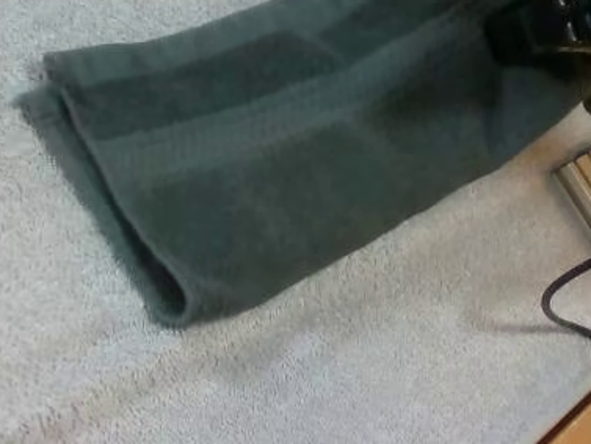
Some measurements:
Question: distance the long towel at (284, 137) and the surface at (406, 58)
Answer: 9.8cm

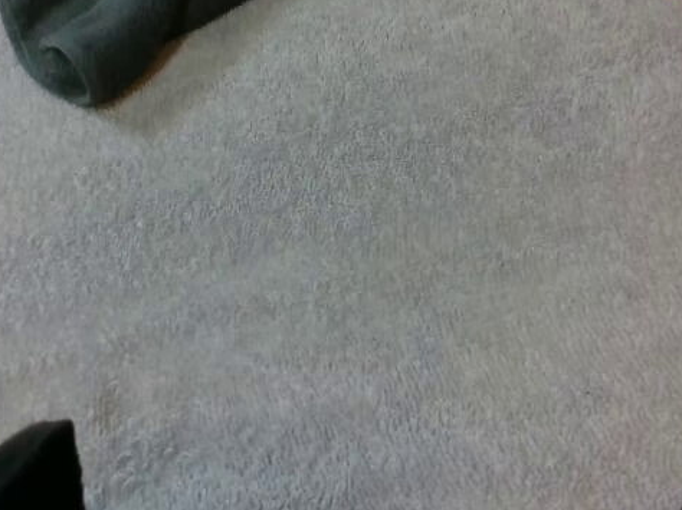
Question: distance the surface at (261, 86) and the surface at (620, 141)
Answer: 17.9cm

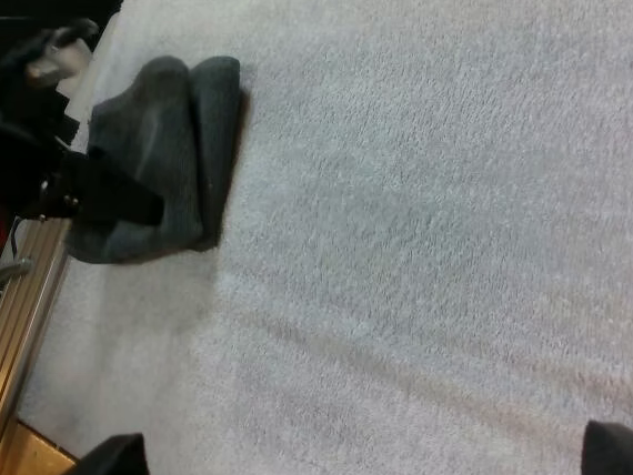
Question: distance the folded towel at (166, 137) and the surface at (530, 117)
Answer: 29.0cm

